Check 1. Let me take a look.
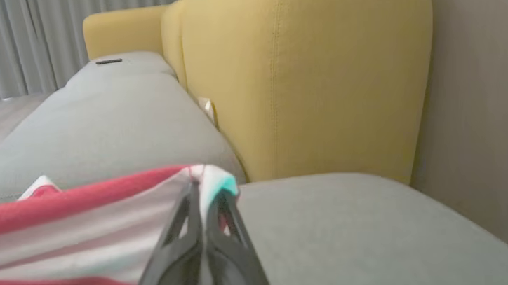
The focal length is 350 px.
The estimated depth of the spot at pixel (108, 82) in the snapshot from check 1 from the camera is 131 cm.
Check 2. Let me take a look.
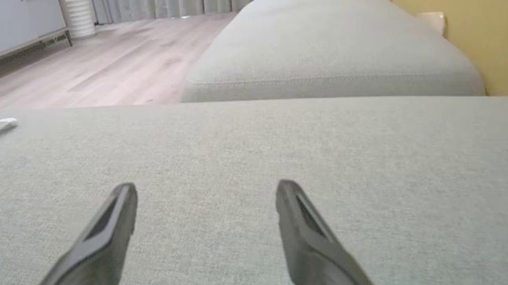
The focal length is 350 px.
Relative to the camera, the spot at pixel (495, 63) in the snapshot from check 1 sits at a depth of 56 cm.
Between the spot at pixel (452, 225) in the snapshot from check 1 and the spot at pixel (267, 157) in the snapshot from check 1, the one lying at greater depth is the spot at pixel (267, 157) in the snapshot from check 1.
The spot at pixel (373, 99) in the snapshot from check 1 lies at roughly 62 cm from the camera.
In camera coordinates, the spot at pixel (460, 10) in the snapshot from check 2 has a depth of 82 cm.
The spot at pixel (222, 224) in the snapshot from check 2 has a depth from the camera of 24 cm.
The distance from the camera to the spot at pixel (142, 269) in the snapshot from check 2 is 21 cm.
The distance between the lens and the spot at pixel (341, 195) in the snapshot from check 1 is 43 cm.
